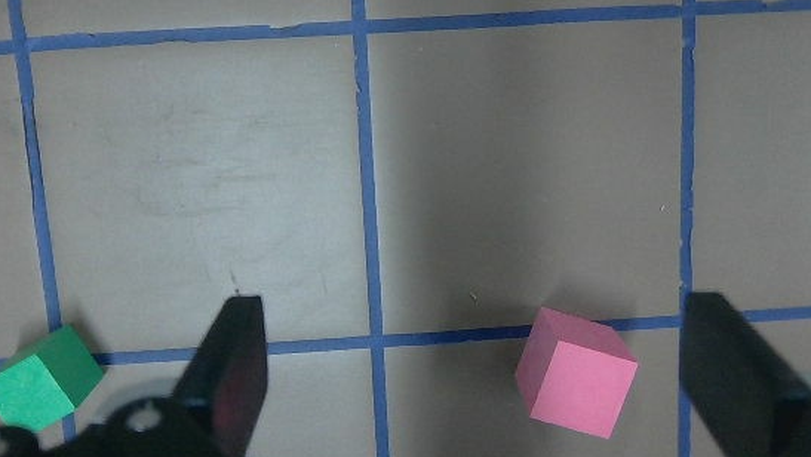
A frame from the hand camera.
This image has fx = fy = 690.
**What left/right and up/down correction puts the green cube at (43, 383) dead ahead of the jaws?
A) 0.277 meters left, 0.190 meters down
B) 0.277 meters right, 0.190 meters down
C) 0.277 meters right, 0.190 meters up
D) 0.277 meters left, 0.190 meters up**
A

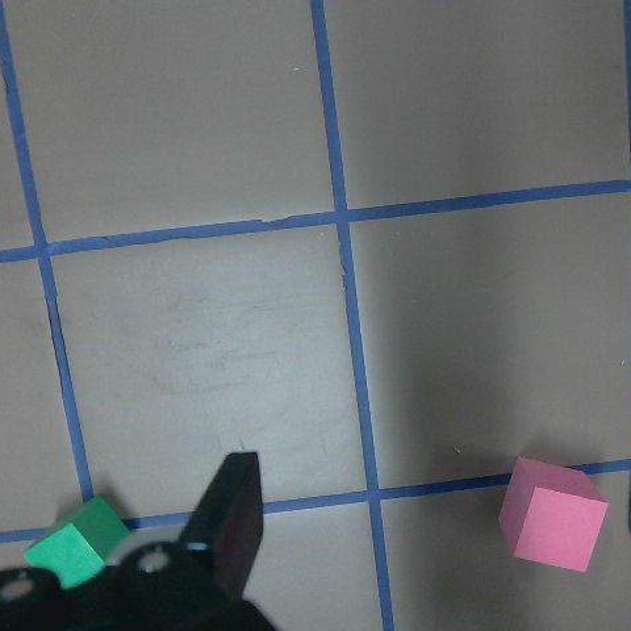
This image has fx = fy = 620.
**What left/right and up/down correction puts the green cube at (72, 548) dead ahead of the jaws?
A) 0.271 meters right, 0.204 meters down
B) 0.271 meters left, 0.204 meters up
C) 0.271 meters right, 0.204 meters up
D) 0.271 meters left, 0.204 meters down**
D

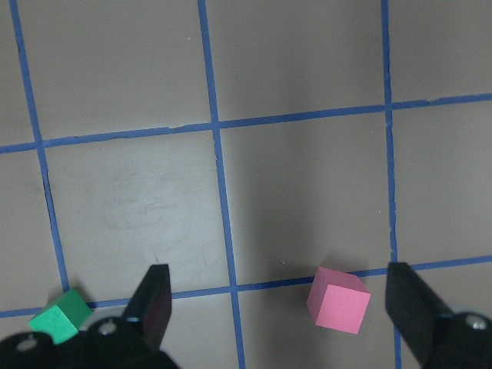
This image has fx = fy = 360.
**What left/right and up/down correction puts the green cube at (60, 319) dead ahead of the jaws?
A) 0.270 meters left, 0.202 meters down
B) 0.270 meters right, 0.202 meters up
C) 0.270 meters left, 0.202 meters up
D) 0.270 meters right, 0.202 meters down**
A

